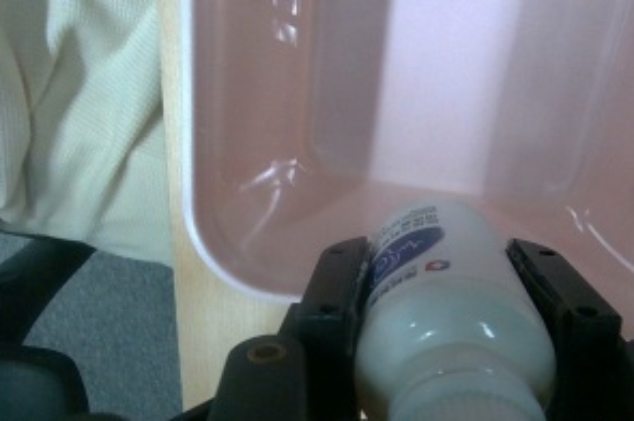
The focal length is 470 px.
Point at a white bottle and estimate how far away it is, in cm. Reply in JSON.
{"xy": [456, 361], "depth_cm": 6.5}
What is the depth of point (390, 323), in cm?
7.4
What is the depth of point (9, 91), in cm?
24.2
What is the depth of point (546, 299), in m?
0.083
